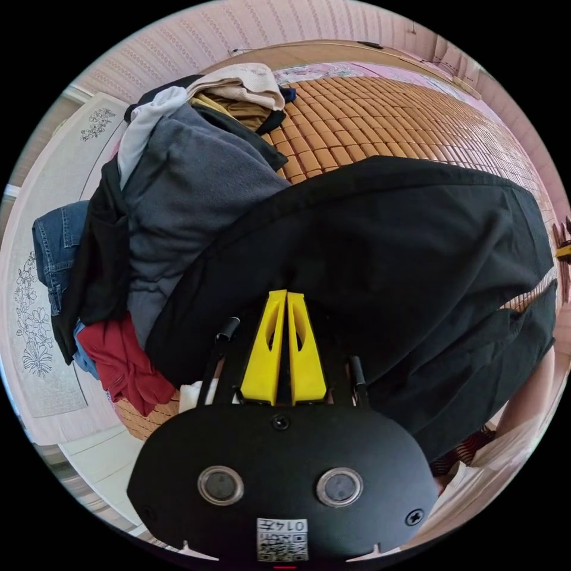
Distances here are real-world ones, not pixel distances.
[INFO] spatial distance the point at x=377, y=219 to the point at x=166, y=277: 0.30 m.
[INFO] 3D dist the point at x=265, y=157 to the point at x=295, y=191: 0.07 m.
[INFO] sensor-to-point at x=166, y=277 distance: 0.22 m.
